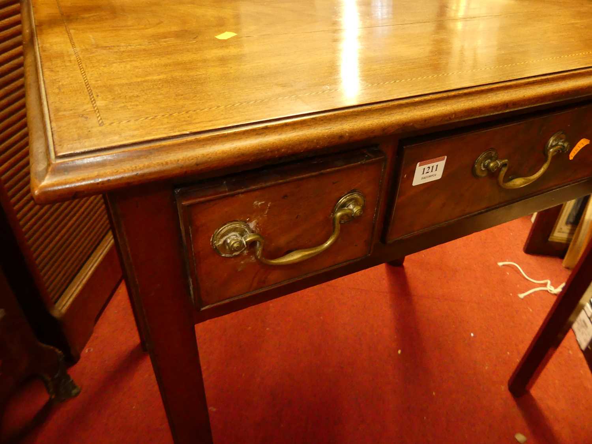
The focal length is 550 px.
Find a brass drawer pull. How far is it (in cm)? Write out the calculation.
Location: (246, 236)
Opposite edges: (215, 251), (361, 214)
Apparent size = sqrt((361 - 215)^2 + (251 - 214)^2) = 151 px
Actual size: about 13.0 cm
Depth = focal length * actual size / apparent size = 550 * 13.0 / 151 = 47.4 cm
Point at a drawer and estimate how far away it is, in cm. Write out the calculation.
Location: (279, 223)
Opposite edges: (186, 257), (380, 184)
Apparent size = sqrt((380 - 186)^2 + (257 - 184)^2) = 207 px
Actual size: about 18.4 cm
Depth = focal length * actual size / apparent size = 550 * 18.4 / 207 = 48.9 cm
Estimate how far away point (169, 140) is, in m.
0.425
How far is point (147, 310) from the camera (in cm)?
48.3
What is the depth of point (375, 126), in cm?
46.3
